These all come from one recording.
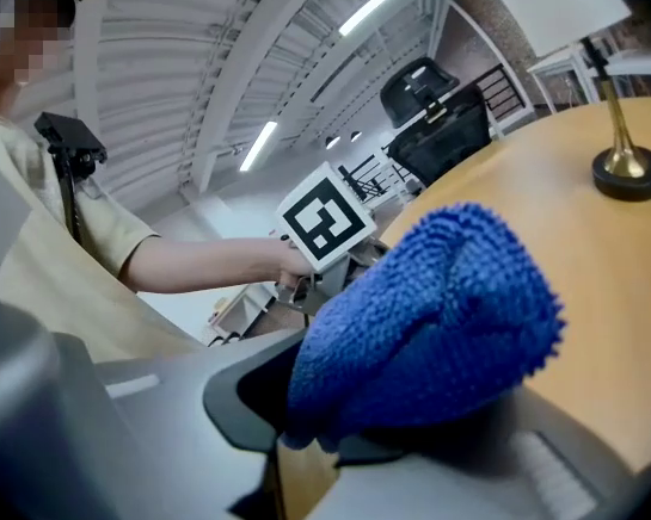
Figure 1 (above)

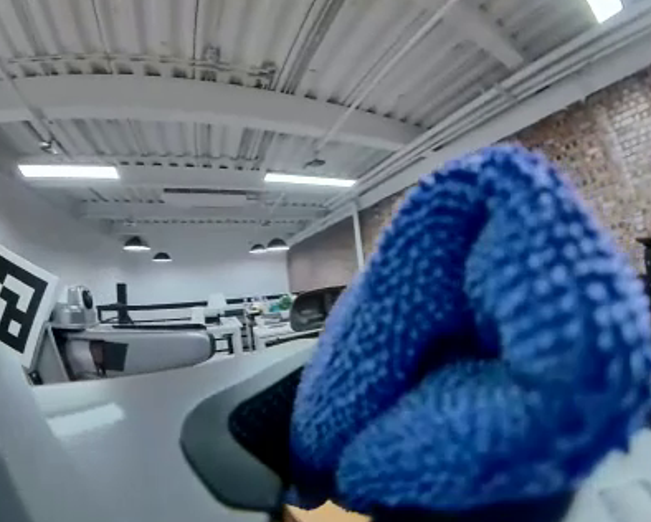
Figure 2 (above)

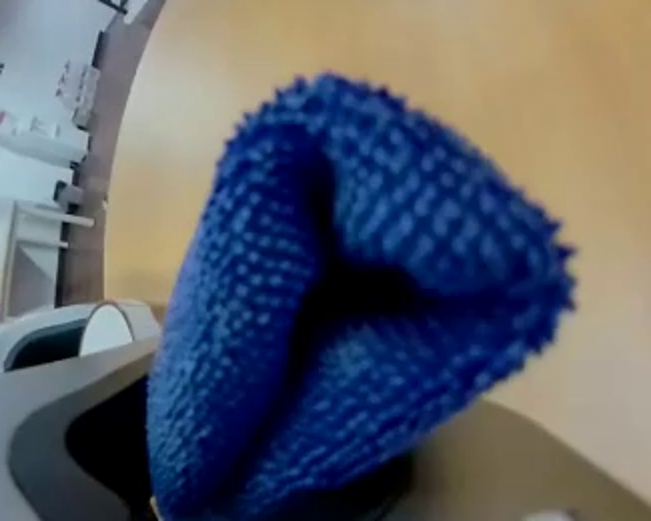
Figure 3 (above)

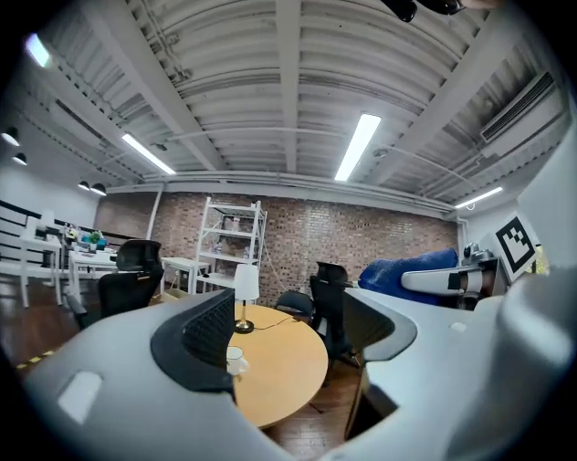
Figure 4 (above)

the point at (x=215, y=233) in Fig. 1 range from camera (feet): 10
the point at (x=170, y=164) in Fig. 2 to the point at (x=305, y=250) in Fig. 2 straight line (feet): 9
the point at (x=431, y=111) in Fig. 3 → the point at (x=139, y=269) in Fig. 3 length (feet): 1
